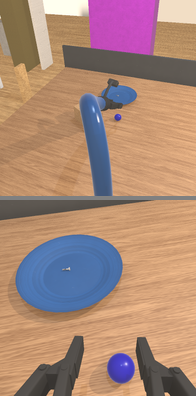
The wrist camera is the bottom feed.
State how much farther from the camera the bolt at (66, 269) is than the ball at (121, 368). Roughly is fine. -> 154 mm
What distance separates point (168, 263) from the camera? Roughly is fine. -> 335 mm
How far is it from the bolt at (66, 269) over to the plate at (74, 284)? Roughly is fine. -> 47 mm
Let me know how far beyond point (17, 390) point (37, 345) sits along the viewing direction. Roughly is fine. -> 35 mm
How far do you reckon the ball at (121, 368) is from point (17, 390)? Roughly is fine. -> 159 mm
